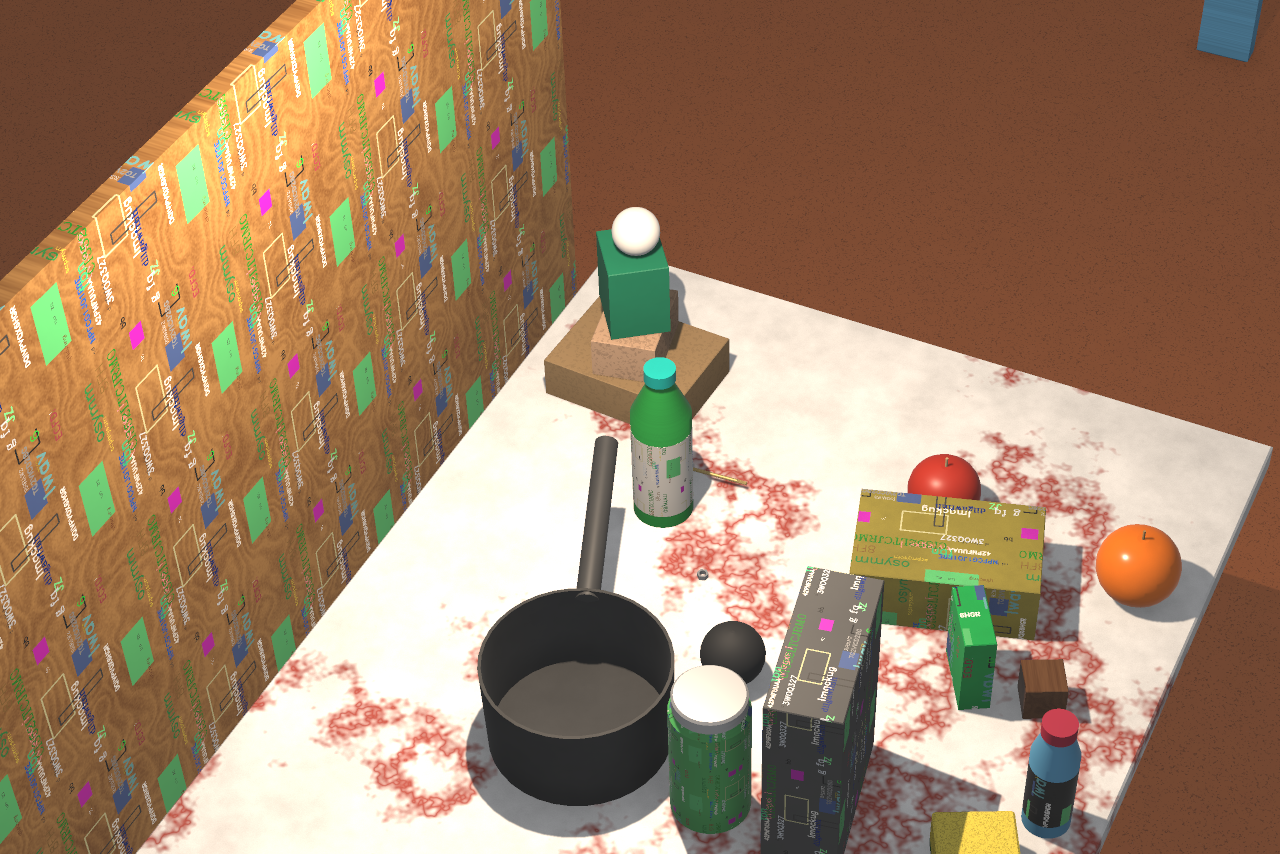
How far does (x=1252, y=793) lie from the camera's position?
119.11 inches

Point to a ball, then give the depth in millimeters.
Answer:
(635, 231), 2268 millimeters

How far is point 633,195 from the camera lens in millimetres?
3947

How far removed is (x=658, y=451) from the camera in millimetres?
2208

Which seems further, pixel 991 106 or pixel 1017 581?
pixel 991 106

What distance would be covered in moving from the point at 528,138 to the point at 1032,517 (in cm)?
65.9

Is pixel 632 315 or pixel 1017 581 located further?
pixel 632 315

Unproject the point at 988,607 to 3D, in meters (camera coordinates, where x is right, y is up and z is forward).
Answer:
(0.306, -0.158, 2.078)

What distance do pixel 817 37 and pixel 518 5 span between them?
2.011m

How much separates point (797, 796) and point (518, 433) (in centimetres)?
60.9

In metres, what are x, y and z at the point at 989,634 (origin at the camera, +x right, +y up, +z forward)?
(0.303, -0.180, 2.055)

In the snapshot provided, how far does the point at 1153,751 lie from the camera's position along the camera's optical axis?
3.078m

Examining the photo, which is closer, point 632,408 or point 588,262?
point 632,408

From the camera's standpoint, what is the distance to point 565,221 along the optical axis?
2.585 m

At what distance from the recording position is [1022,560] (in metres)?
2.148

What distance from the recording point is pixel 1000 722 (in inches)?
82.53

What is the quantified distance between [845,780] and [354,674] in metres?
0.496

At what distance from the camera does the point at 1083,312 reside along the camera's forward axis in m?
3.704
